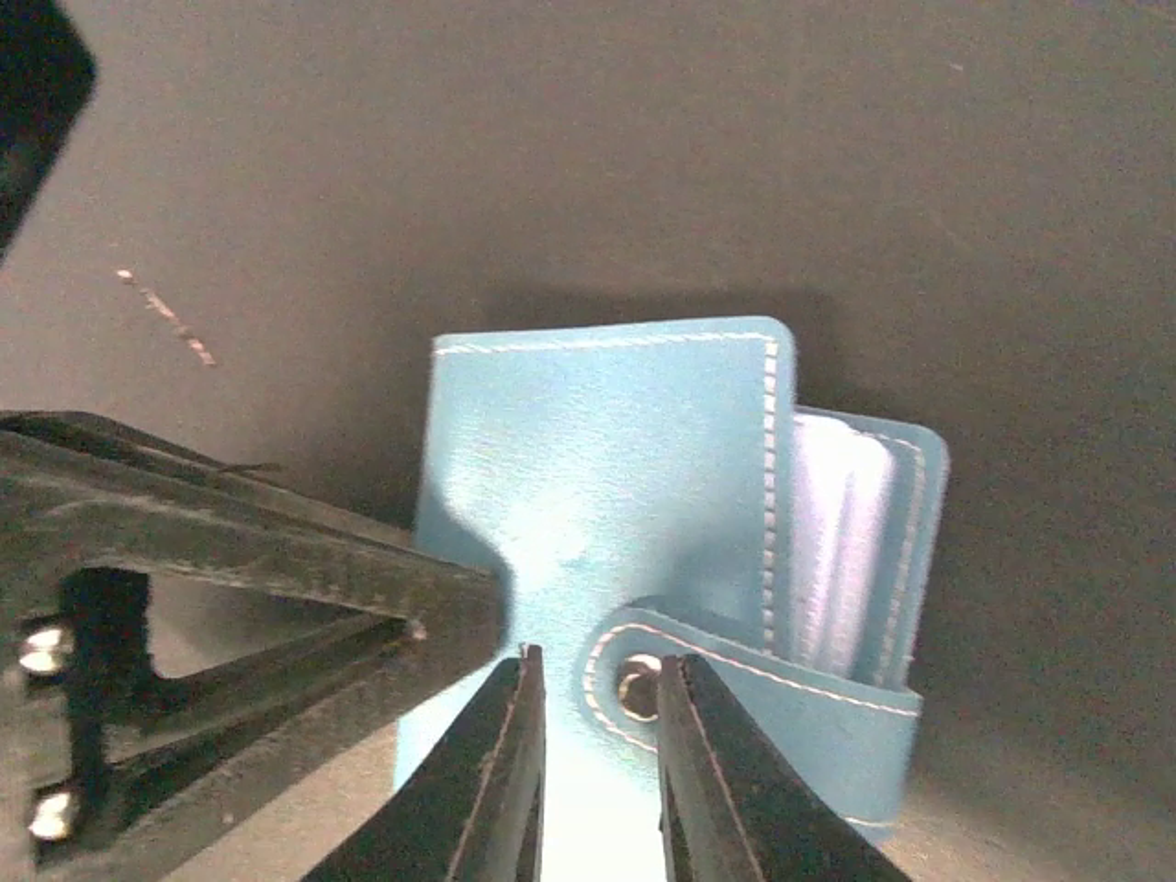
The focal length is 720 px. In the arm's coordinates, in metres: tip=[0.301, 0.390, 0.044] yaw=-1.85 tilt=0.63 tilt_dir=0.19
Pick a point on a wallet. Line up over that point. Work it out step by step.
Wallet: at (638, 476)
Going straight down, the gripper lands at: (631, 670)
Gap right in the picture ≈ 0.000 m
Gap up in the picture ≈ 0.029 m
Picture right, in the arm's axes = (cos(yaw), sin(yaw)) = (cos(-1.85), sin(-1.85)) = (-0.276, -0.961)
Picture up, in the arm's axes = (-sin(yaw), cos(yaw)) = (0.961, -0.276)
Move = gap right × picture right + gap up × picture up = 0.000 × (-0.276, -0.961) + 0.029 × (0.961, -0.276) = (0.028, -0.008) m
New position = tip + move = (0.301, 0.390) + (0.028, -0.008) = (0.329, 0.382) m
Length of the move = √(0.028² + (-0.008)²) = 0.029 m
Lined up already (within 0.02 m)? 0.029 ≥ 0.02, so no
